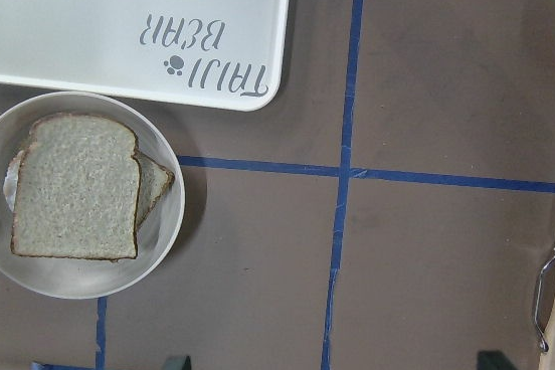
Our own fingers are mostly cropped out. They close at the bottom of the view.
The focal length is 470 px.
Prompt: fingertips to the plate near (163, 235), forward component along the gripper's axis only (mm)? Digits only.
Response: 317

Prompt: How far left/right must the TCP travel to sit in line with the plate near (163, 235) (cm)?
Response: 14.9 to the left

